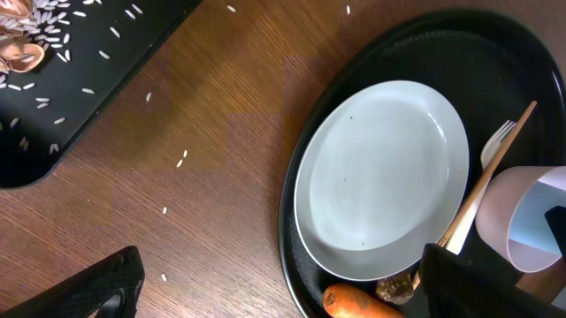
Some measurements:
Any idea how wide the white plate is? Roughly is fine. Don't use digits.
Seven inches.
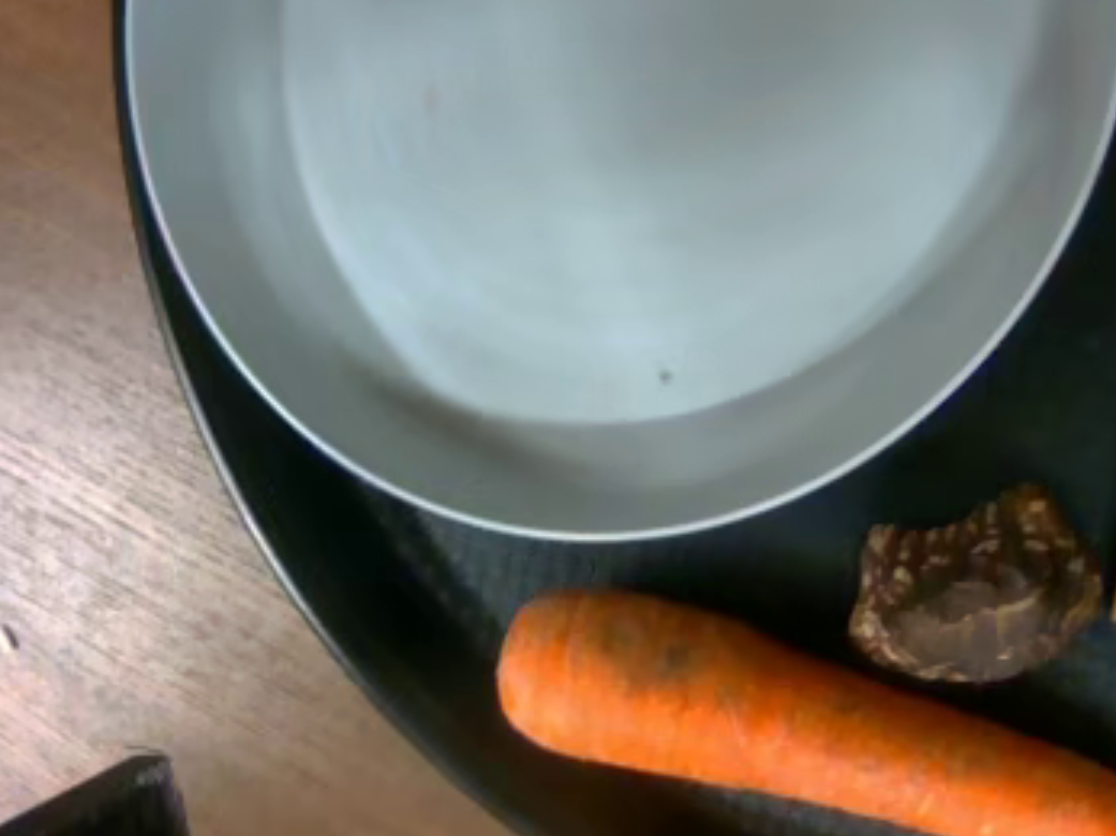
Any idea how wide the brown food scrap is? Roughly is fine. Don't use digits.
One inch.
